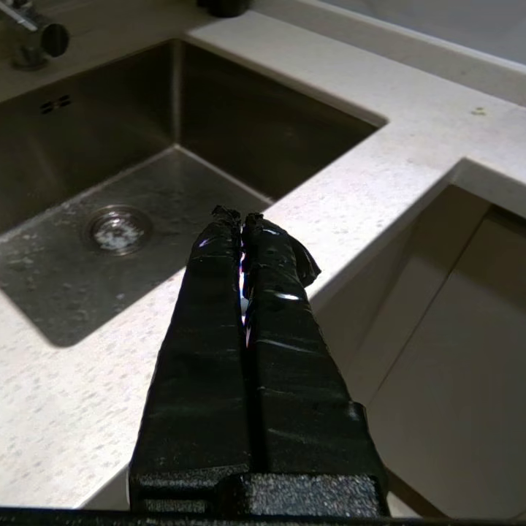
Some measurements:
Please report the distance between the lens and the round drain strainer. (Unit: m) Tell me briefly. Roughly 0.77m from the viewpoint.
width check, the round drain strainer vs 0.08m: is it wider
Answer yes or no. yes
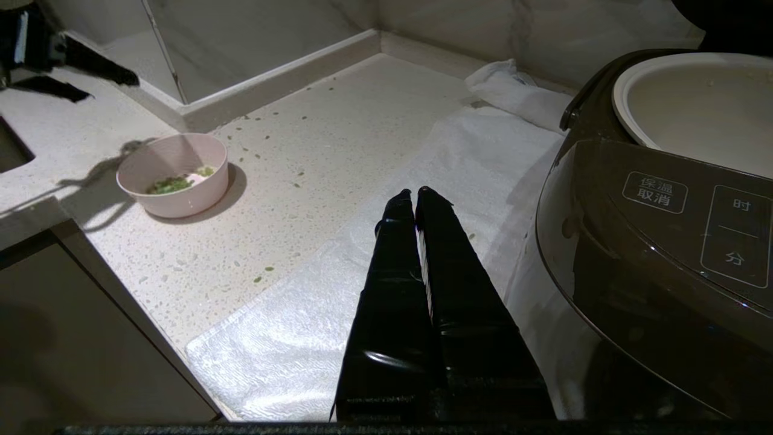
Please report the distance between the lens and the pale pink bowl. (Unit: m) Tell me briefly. Roughly 0.50m from the viewpoint.
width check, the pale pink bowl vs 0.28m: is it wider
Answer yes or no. no
